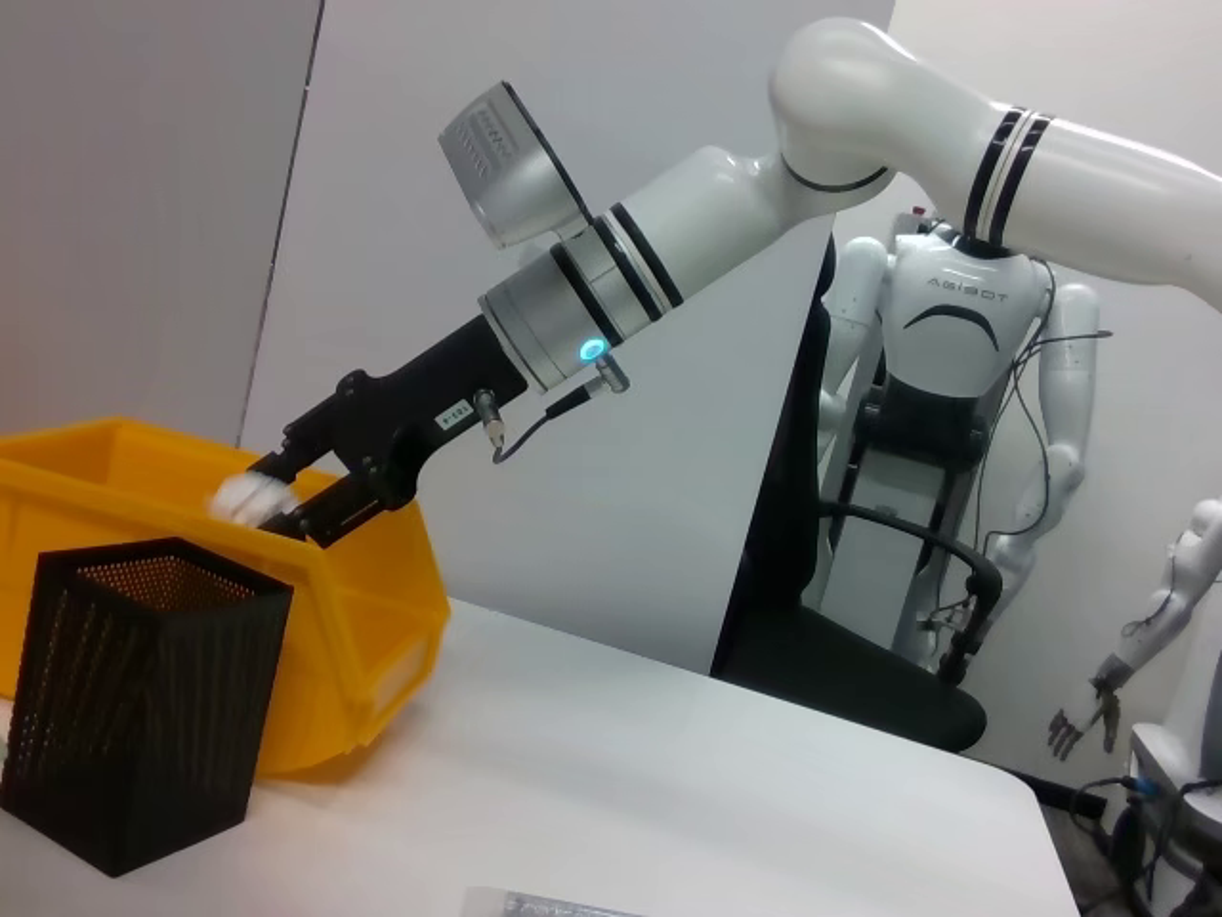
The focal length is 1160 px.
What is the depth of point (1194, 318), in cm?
263.5
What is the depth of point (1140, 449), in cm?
270.0
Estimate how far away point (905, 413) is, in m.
2.480
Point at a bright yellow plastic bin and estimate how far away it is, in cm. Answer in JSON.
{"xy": [52, 511], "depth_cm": 53.9}
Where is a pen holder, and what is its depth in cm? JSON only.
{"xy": [149, 654], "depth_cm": 43.8}
